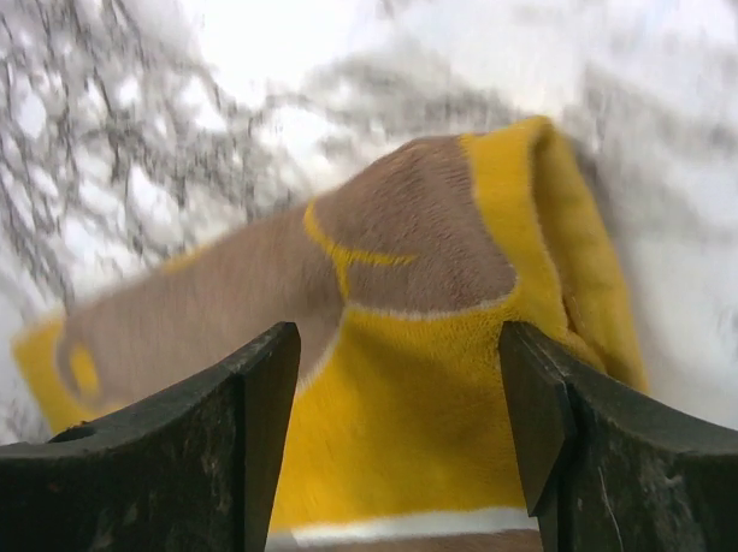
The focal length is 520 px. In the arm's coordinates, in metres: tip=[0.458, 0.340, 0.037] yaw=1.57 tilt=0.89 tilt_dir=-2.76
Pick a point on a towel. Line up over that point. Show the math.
Towel: pixel (454, 244)
Going straight down, the gripper lands at: (406, 329)
Error right in the image ≈ 0.015 m
Error up in the image ≈ 0.025 m
Image right, in the arm's axes = (cos(yaw), sin(yaw)) = (cos(1.57), sin(1.57)) = (0.001, 1.000)
Image up, in the arm's axes = (-sin(yaw), cos(yaw)) = (-1.000, 0.001)
Move = error right × image right + error up × image up = 0.015 × (0.001, 1.000) + 0.025 × (-1.000, 0.001) = (-0.025, 0.015) m
Target = tip + move = (0.458, 0.340) + (-0.025, 0.015) = (0.433, 0.355) m
Distance to move = √((-0.025)² + 0.015²) = 0.029 m
Lined up to begin with (within 0.02 m)? 0.029 ≥ 0.02, so no
